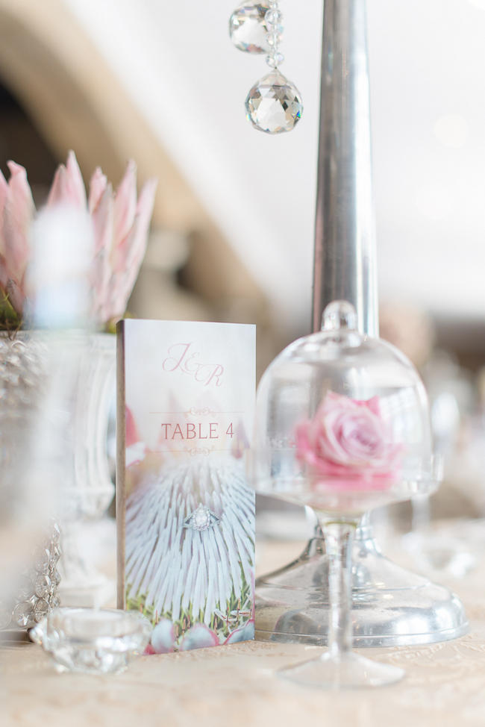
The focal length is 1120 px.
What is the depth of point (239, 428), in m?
0.738
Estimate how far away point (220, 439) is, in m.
0.729
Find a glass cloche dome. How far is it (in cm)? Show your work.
Pixel: (342, 422)
Endpoints: (327, 305), (360, 513)
Size in the image = sqrt((360 - 327)^2 + (513 - 305)^2) = 211 px
Actual size ≈ 12.1 cm
Distance = focal length * actual size / size in the image = 1120 * 12.1 / 211 = 64.2 cm
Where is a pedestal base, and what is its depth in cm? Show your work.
Pixel: (373, 601)
Endpoints: (257, 594), (462, 609)
Size in the image = sqrt((462 - 257)^2 + (609 - 594)^2) = 206 px
Actual size ≈ 13.9 cm
Distance = focal length * actual size / size in the image = 1120 * 13.9 / 206 = 75.6 cm
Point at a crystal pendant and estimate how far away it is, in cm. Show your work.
Pixel: (274, 104)
Endpoints: (273, 71), (274, 133)
Size in the image = sqrt((274 - 273)^2 + (133 - 71)^2) = 62 px
Actual size ≈ 4.4 cm
Distance = focal length * actual size / size in the image = 1120 * 4.4 / 62 = 79.5 cm
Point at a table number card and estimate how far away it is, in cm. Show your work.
Pixel: (186, 481)
Endpoints: (181, 322), (190, 646)
Size in the image = sqrt((190 - 181)^2 + (646 - 322)^2) = 324 px
Actual size ≈ 20.8 cm
Distance = focal length * actual size / size in the image = 1120 * 20.8 / 324 = 71.9 cm
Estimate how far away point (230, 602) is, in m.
0.731
